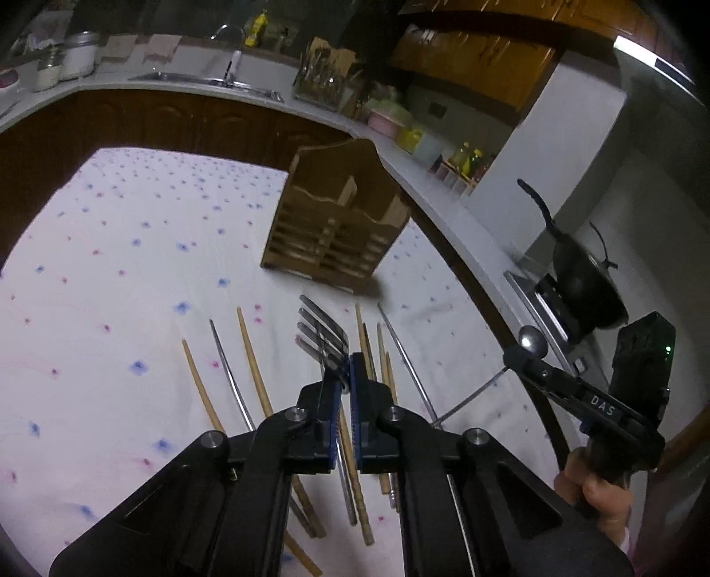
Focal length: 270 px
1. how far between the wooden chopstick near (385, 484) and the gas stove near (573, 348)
63.1 centimetres
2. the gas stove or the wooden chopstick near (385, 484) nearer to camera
The wooden chopstick
